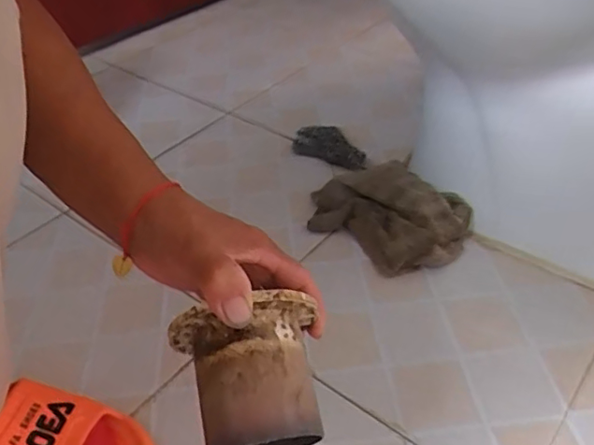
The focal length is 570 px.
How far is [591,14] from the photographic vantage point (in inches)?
17.73

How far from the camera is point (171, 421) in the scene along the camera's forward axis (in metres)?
0.50

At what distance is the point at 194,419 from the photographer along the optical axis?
501 millimetres

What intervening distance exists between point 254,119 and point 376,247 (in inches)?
14.92

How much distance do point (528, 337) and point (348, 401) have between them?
0.622 feet

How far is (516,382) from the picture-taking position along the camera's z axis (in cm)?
51.1

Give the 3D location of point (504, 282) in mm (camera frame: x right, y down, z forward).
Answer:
(224, 65, 609)

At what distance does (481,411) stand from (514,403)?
0.03m

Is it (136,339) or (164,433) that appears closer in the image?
(164,433)

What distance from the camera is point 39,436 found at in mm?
431

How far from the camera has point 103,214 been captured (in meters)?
0.36

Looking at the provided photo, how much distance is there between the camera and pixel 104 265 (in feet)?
2.22

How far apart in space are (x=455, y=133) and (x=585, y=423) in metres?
0.40

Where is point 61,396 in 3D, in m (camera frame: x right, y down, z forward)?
(-0.196, 0.145, 0.470)

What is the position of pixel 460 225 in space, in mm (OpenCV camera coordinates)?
(185, 4, 638)

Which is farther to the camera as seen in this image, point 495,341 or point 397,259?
point 397,259

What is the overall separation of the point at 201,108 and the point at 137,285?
400 mm

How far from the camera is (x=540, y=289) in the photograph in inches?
23.59

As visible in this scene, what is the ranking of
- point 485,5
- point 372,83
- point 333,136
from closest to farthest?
point 485,5
point 333,136
point 372,83

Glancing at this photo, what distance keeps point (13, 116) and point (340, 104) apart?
840mm

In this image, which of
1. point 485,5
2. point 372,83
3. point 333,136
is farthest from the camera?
point 372,83

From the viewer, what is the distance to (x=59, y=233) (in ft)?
2.36

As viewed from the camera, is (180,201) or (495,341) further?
(495,341)
